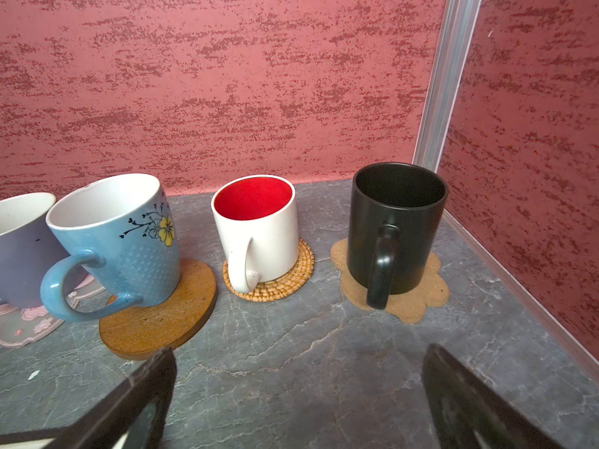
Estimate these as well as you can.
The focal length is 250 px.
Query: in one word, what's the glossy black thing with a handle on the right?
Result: mug
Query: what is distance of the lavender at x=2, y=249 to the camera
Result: 22.1 cm, roughly.
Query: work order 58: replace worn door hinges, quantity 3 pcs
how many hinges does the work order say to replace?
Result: the work order says to replace 3 hinges.
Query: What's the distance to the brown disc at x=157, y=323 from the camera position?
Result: Somewhere near 23.6 cm.
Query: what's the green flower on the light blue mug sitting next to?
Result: the flower is yellow, not green
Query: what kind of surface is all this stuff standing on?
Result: a dark grey, stone-look surface
